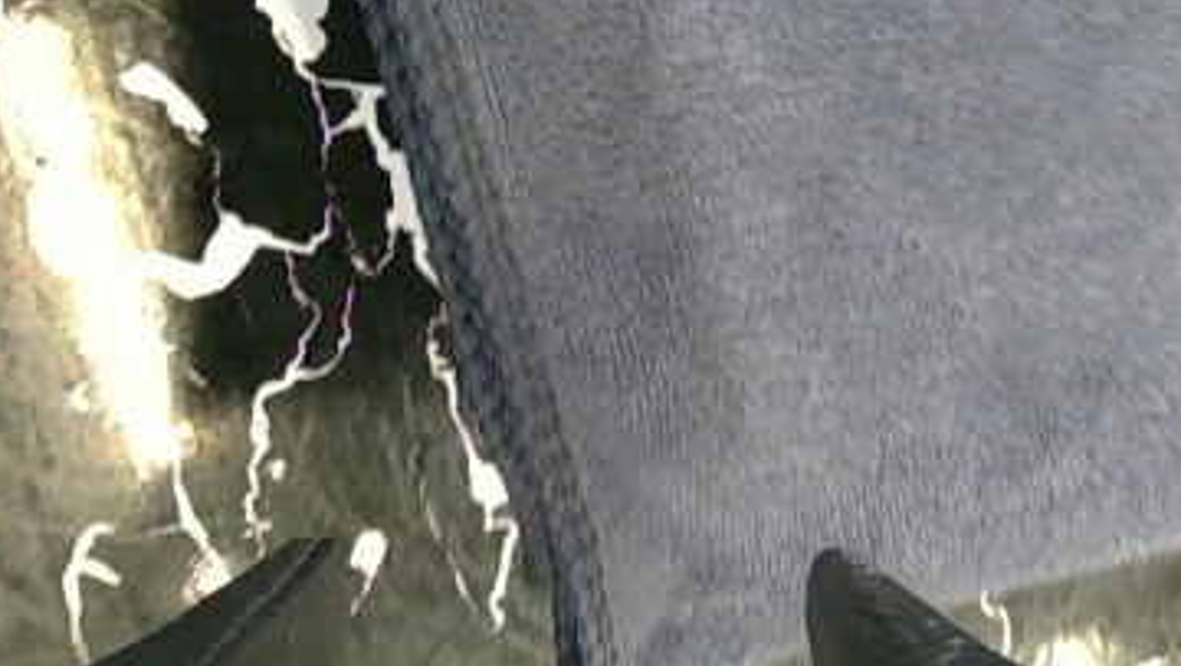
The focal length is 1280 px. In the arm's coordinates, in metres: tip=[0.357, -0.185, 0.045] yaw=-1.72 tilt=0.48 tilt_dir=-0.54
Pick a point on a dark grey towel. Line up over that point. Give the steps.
Dark grey towel: pixel (1015, 86)
Spot straight below the gripper: (543, 494)
Offset right in the picture ~ 0.060 m
Offset up in the picture ~ 0.052 m
Picture right, in the arm's axes = (cos(yaw), sin(yaw)) = (cos(-1.72), sin(-1.72)) = (-0.149, -0.989)
Picture up, in the arm's axes = (-sin(yaw), cos(yaw)) = (0.989, -0.149)
Move = offset right * picture right + offset up * picture up = 0.060 * (-0.149, -0.989) + 0.052 * (0.989, -0.149) = (0.042, -0.067) m
New position = tip + move = (0.357, -0.185) + (0.042, -0.067) = (0.399, -0.252) m
Length of the move = sqrt(0.042**2 + (-0.067)**2) = 0.079 m
Lined up before the move (within 0.02 m)? 0.079 >= 0.02, so no
